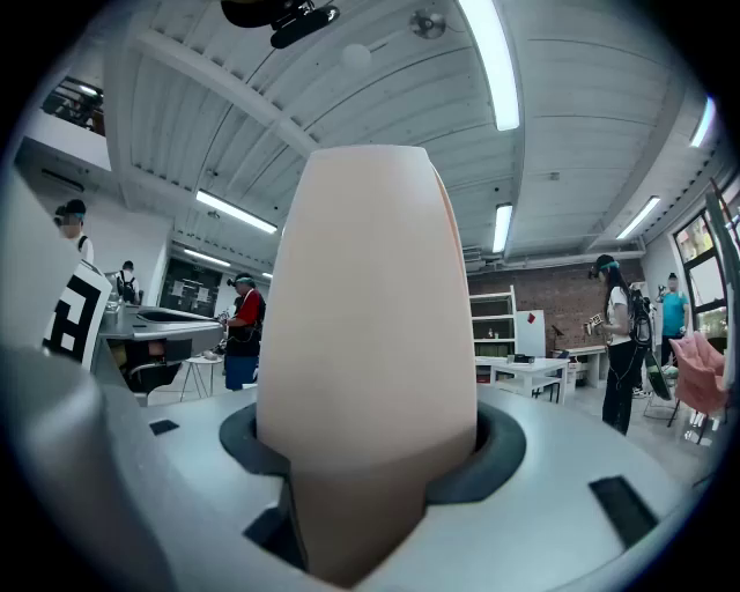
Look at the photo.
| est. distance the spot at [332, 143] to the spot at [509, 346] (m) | 4.10 |
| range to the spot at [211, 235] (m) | 3.17 |
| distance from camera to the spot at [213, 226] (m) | 2.84 |
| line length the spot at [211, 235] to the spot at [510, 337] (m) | 6.91 |
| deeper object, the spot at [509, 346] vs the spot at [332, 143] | spot at [509, 346] |
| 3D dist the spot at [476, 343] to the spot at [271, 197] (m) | 4.37 |
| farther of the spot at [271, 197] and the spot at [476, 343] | spot at [476, 343] |
